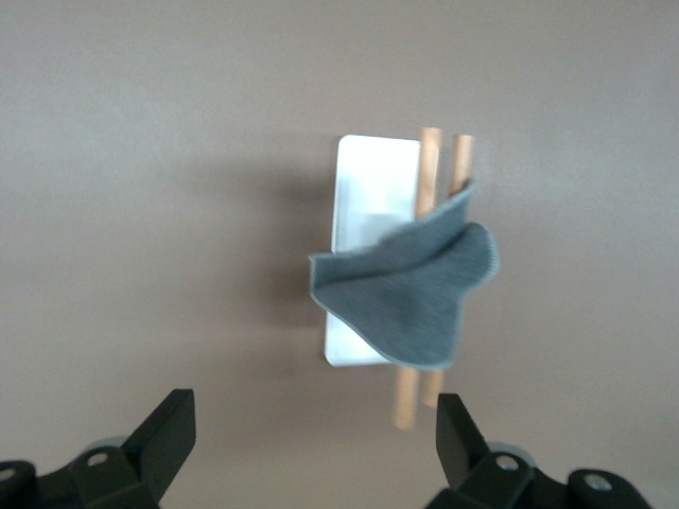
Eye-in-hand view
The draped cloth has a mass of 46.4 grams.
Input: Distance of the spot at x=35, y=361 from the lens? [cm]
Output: 37.3 cm
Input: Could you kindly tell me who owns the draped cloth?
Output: I can't tell from the photo who owns the cloth.
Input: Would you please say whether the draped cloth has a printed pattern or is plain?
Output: The draped cloth is plain, with no printed pattern.
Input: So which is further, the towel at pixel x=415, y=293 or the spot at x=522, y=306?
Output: The spot at x=522, y=306
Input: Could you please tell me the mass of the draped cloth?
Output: The draped cloth has a mass of 46.4 grams.
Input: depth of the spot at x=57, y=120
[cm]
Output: 33.9 cm
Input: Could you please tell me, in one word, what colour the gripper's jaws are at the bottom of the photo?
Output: Black
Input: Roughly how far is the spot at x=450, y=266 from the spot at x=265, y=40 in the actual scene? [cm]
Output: 25.8 cm
